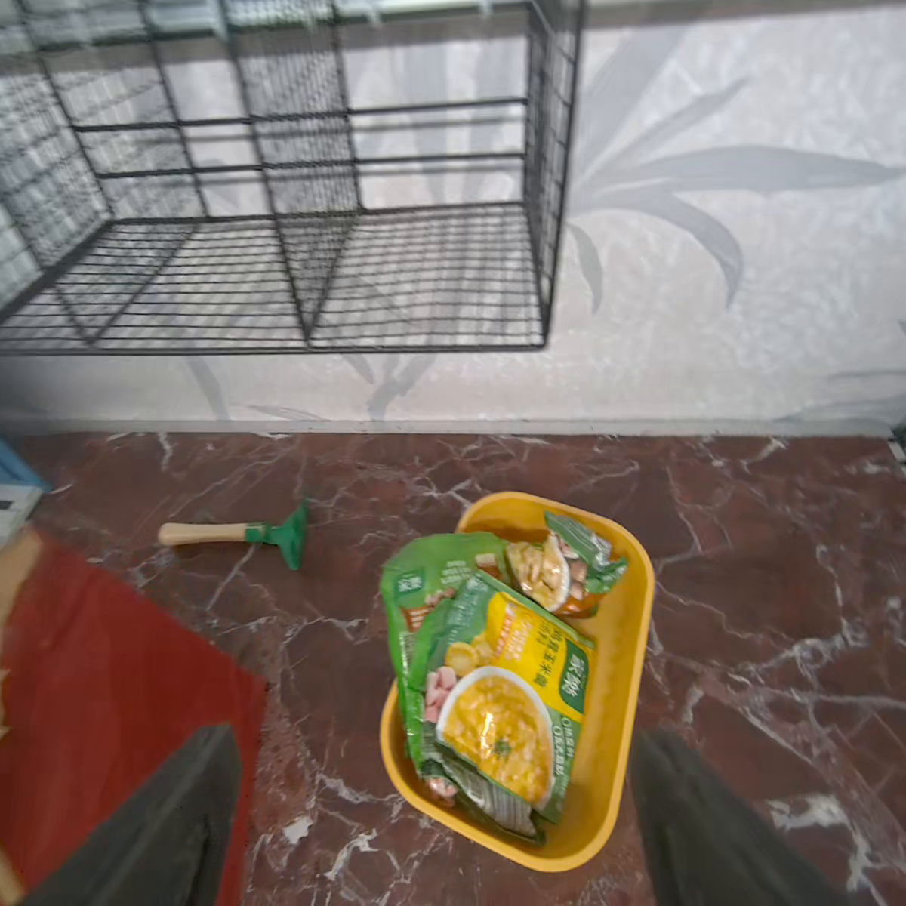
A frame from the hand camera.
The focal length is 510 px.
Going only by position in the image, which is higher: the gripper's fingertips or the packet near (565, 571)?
In the image, the packet near (565, 571) appears higher than the gripper's fingertips.
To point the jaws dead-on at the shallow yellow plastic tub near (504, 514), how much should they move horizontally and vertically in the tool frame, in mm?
Go 65mm right and 166mm down.
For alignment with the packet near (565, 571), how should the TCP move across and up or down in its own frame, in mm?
The gripper should go 106mm right and 172mm down.
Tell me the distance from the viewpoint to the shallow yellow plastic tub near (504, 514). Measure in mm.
About 469mm from the camera.
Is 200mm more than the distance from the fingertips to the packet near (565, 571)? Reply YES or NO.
NO
